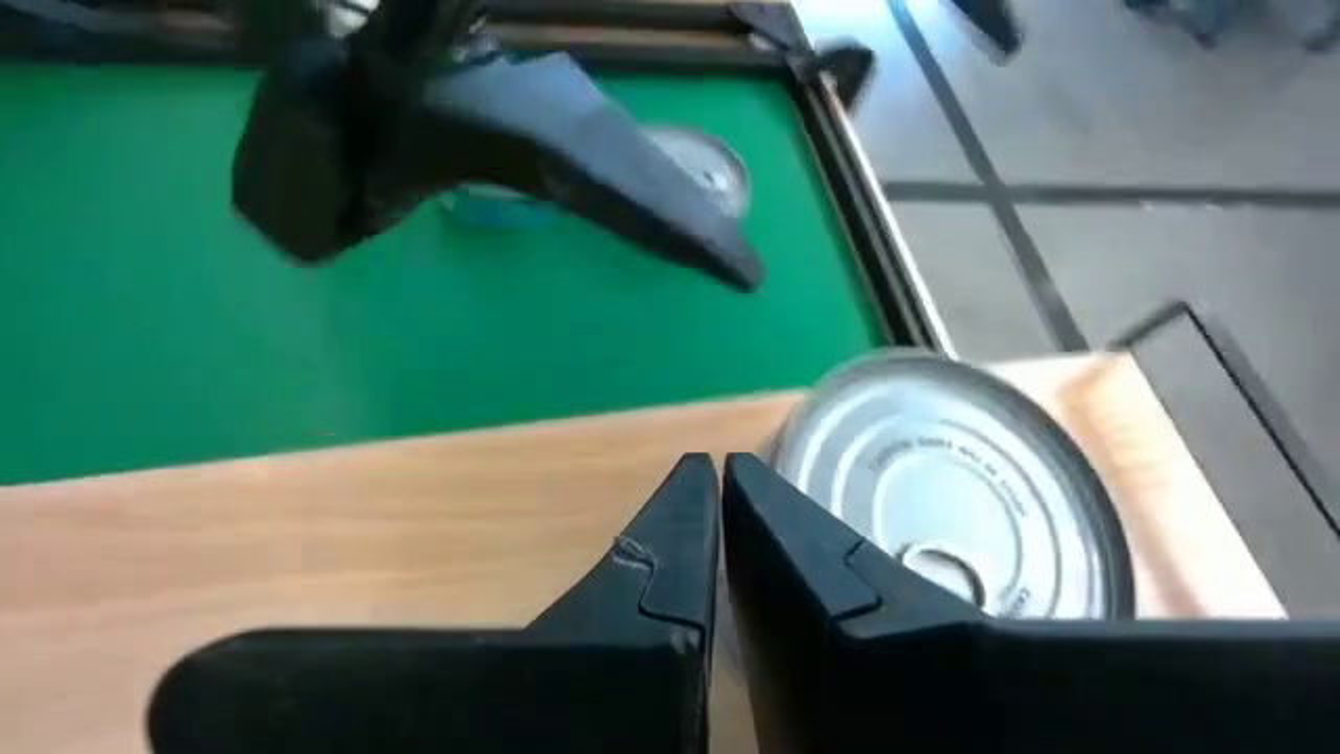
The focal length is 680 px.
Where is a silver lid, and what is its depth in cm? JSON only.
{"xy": [953, 503], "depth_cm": 14.9}
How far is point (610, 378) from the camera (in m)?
0.383
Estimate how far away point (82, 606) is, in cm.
16.2
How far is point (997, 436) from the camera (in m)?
0.159
